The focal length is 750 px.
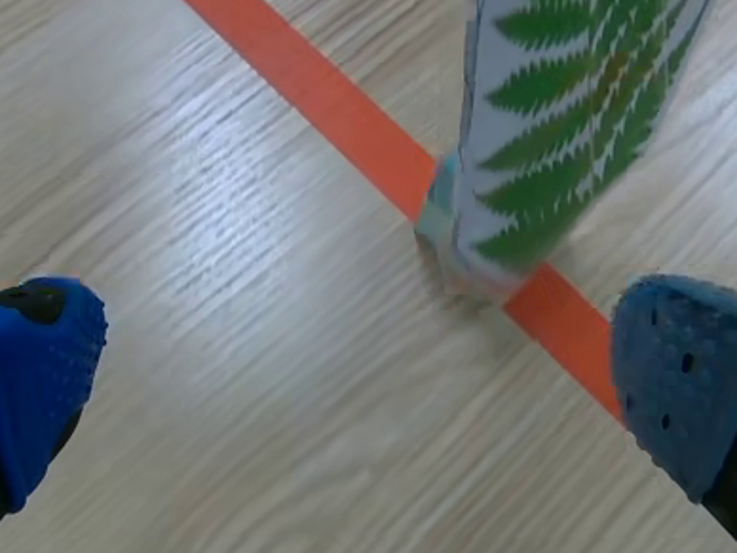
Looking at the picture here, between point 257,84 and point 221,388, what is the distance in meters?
0.095

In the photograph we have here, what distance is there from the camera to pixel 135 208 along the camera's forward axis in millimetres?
209

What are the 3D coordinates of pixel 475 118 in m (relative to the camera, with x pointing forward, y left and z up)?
(0.130, -0.018, 0.027)

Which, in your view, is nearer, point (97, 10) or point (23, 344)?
point (23, 344)

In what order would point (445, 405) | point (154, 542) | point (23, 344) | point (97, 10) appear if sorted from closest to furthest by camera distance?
point (23, 344) → point (154, 542) → point (445, 405) → point (97, 10)

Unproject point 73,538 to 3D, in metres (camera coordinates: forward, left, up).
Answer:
(0.176, 0.072, -0.064)

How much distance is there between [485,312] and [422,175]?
0.045 m

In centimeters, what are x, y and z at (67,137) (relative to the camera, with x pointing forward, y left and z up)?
(21.4, 8.9, 4.1)

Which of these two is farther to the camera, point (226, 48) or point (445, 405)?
point (226, 48)

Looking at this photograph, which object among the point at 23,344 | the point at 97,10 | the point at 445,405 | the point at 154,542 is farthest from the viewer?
the point at 97,10

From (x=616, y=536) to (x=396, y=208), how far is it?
104 millimetres

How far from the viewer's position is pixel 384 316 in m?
0.206

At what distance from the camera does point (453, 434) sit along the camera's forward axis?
197mm

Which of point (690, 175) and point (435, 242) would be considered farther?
point (690, 175)

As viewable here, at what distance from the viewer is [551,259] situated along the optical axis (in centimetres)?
21.8

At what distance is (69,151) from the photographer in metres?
0.213

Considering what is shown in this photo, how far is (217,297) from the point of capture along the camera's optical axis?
0.202 meters

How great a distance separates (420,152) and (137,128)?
0.279 feet

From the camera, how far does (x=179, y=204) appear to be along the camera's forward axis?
0.211 meters

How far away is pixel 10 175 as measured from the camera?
0.683ft

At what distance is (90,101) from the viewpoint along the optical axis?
220mm

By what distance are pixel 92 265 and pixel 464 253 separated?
10.7cm
